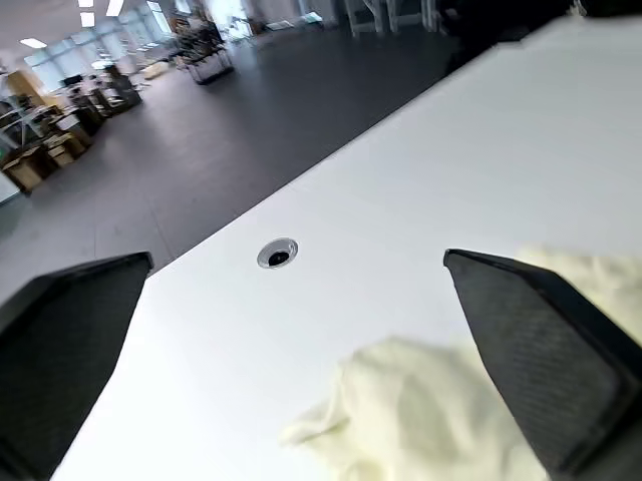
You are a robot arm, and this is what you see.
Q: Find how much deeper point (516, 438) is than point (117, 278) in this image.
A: approx. 4.6 inches
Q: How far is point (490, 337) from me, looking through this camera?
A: approx. 2.9 inches
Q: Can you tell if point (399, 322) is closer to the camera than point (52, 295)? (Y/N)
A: N
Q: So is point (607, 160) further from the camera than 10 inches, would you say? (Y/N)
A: Y
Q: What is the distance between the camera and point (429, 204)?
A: approx. 16.3 inches
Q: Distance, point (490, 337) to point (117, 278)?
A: approx. 3.8 inches
